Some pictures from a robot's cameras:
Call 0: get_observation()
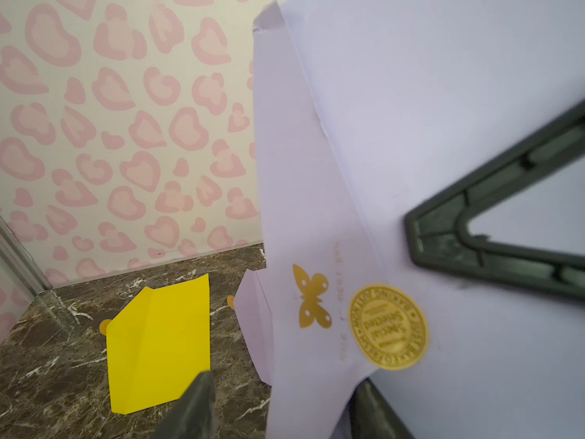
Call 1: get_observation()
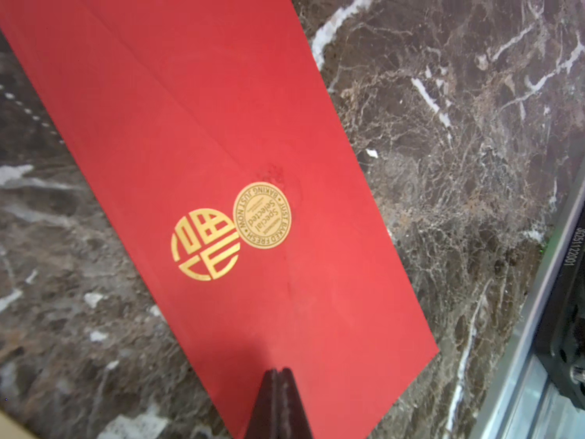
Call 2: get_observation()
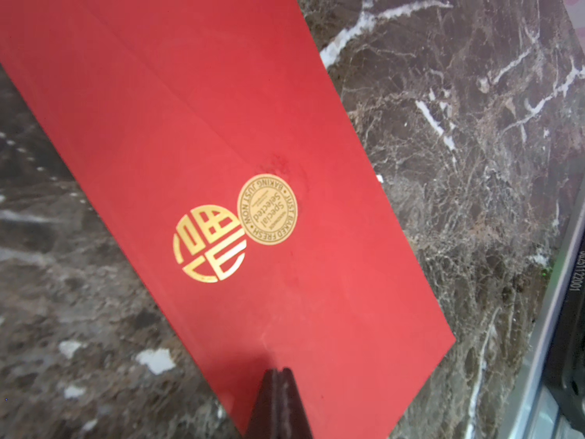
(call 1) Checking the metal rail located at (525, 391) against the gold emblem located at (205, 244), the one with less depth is the gold emblem.
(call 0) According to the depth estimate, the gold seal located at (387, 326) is 8 centimetres from the camera.
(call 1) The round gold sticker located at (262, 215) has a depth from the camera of 11 centimetres.
